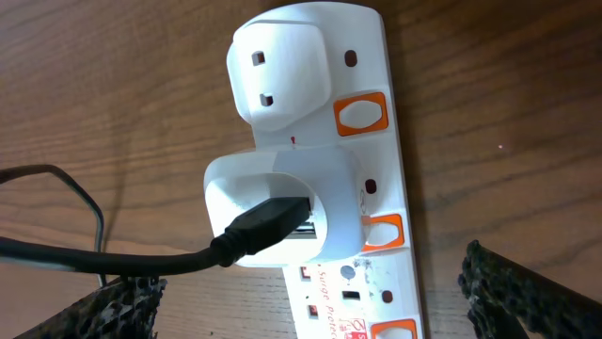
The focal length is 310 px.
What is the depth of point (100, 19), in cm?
20.2
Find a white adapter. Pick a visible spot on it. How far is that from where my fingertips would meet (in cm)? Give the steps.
Where the fingertips would meet: at (297, 280), depth ~ 9.5 cm
White adapter: at (308, 62), depth ~ 12.7 cm
Ahead = object depth - fingertip depth = 12.7 - 9.5 = 3.2 cm
Right of the fingertips ~ 0.4 cm
Down from the fingertips ~ -7.9 cm
Distance = sqrt(ahead**2 + right**2 + down**2) = sqrt(3.2**2 + 0.4**2 + (-7.9)**2) = 8.5 cm
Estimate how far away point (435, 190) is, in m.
0.149
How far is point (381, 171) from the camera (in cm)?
13.3
